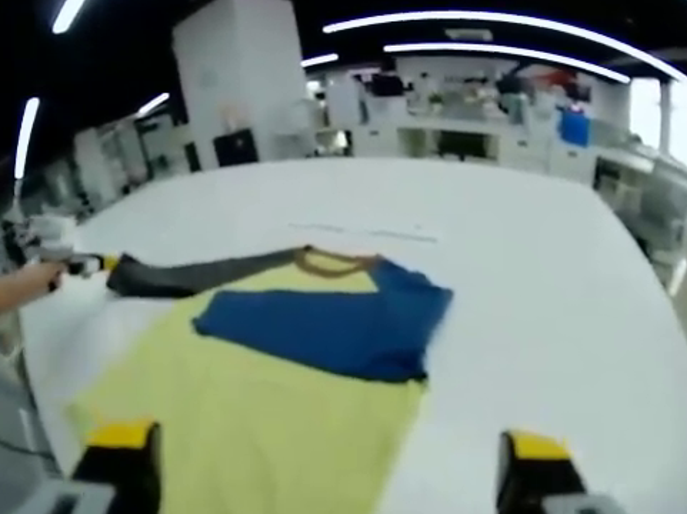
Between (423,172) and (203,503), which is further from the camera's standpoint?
(423,172)

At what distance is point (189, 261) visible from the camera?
52.6 centimetres

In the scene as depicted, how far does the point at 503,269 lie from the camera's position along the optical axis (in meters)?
0.391

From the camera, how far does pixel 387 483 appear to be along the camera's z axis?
170 mm

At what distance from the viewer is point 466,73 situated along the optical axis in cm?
507.7

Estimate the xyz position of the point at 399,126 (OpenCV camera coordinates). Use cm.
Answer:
(45.2, -105.2, 221.8)

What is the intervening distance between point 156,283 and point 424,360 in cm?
43.3

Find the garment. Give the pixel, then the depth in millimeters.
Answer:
(283, 393), 253 millimeters

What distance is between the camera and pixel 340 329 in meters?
0.318

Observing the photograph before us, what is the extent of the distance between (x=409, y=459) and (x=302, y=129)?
9.057 ft

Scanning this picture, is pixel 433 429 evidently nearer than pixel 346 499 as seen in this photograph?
No

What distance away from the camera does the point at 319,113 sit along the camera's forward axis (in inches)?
100.01

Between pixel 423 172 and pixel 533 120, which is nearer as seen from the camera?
pixel 423 172

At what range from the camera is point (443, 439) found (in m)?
0.196

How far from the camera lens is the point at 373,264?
424 mm

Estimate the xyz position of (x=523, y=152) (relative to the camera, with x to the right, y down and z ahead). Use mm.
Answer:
(1327, -807, 1839)

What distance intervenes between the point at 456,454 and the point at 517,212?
1.764 ft

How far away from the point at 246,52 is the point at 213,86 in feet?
1.586
